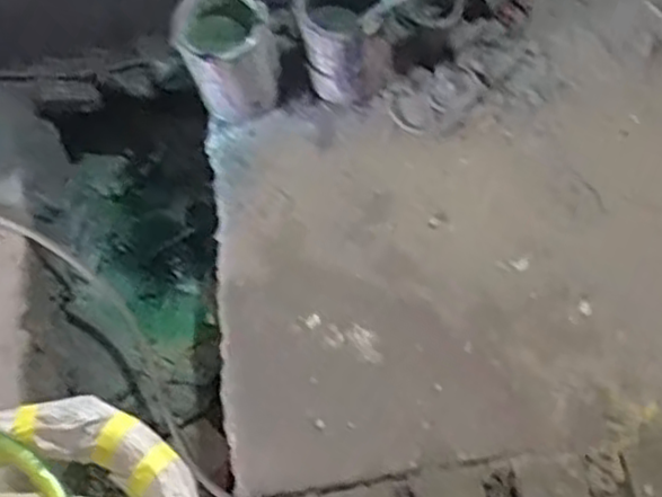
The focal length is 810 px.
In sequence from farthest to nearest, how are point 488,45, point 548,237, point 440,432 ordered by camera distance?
point 488,45 → point 548,237 → point 440,432

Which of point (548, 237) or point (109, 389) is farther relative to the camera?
point (109, 389)

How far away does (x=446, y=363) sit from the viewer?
1380mm

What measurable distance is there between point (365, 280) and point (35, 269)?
0.663 m

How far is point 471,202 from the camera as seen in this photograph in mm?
1507

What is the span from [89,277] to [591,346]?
3.240 ft

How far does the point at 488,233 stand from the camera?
1479 millimetres

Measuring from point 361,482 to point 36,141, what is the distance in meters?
1.087

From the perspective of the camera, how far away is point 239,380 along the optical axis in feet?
4.479

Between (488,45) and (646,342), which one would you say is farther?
(488,45)

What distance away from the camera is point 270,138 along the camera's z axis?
1585 mm

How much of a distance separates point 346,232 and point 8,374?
65.4 centimetres

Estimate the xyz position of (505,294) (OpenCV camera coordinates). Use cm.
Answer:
(31.0, 8.2, 142.6)

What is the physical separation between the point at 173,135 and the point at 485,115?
69.2 cm

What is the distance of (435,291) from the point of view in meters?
1.434

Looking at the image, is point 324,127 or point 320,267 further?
point 324,127

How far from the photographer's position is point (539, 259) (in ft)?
4.763

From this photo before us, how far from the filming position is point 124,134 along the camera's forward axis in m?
1.835

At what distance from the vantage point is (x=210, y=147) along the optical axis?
1.621 m

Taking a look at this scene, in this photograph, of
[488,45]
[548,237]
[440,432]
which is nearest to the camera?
[440,432]

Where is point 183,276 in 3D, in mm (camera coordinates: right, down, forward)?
(-317, 61, 1733)

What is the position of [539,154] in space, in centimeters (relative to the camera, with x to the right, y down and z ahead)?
(39.6, -17.7, 154.0)

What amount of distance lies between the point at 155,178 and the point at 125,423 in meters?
1.365
